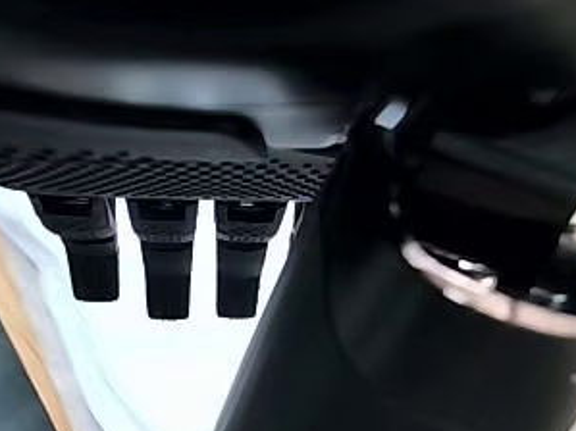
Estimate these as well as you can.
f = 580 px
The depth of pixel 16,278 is 0.64 meters.
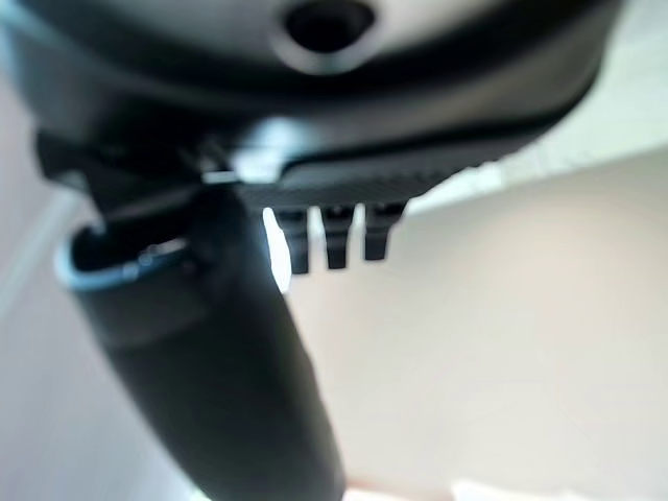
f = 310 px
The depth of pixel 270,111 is 0.05 meters.
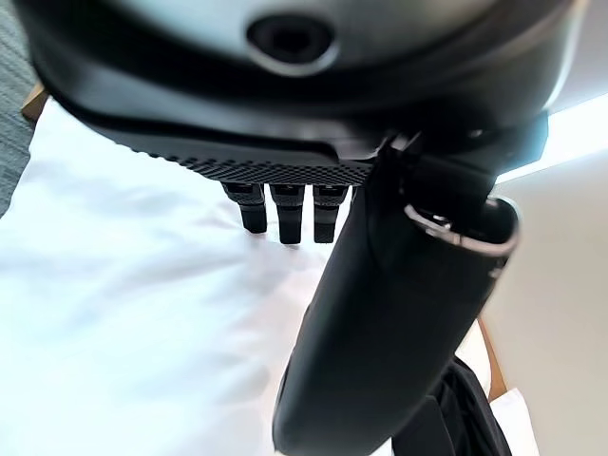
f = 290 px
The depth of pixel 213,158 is 0.07 meters.
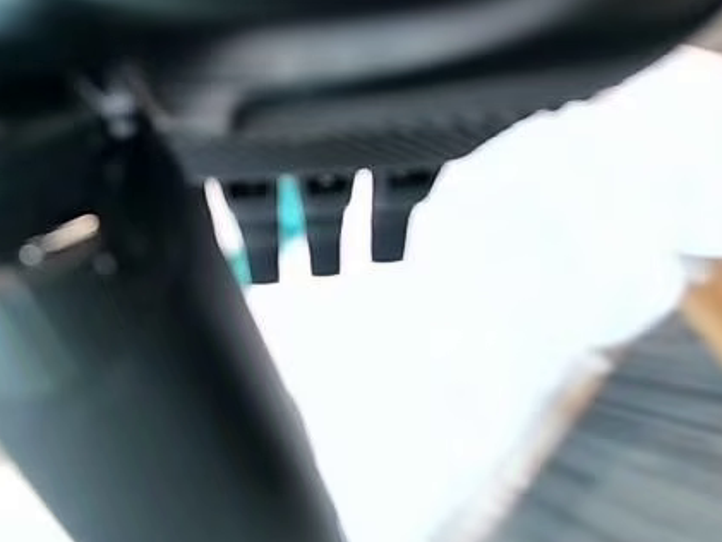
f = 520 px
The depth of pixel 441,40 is 0.05 meters.
